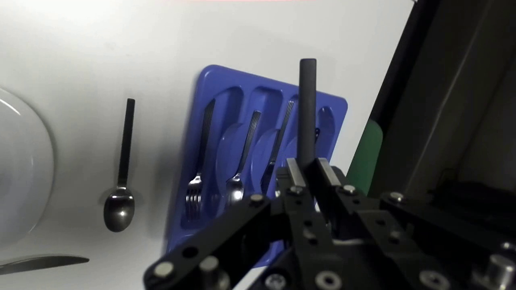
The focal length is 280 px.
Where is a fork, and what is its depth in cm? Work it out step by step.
Pixel: (307, 108)
Edge pixels: (306, 168), (307, 58)
Span in pixels = √((307 − 306)² + (168 − 58)²) = 110 px
Physical span ≈ 6.3 cm
Depth = focal length × physical span / span in pixels = 280 × 6.3 / 110 = 16.0 cm
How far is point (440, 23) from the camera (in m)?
1.34
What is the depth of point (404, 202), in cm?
11.7
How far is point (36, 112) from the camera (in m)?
0.32
